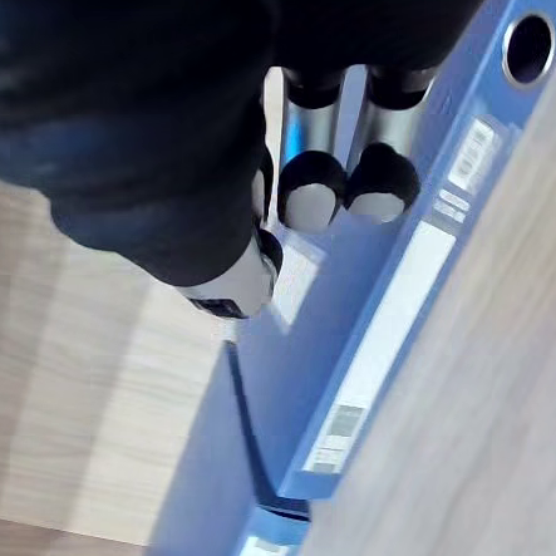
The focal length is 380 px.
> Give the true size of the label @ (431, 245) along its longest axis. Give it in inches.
6 inches.
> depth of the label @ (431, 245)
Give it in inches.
7 inches.
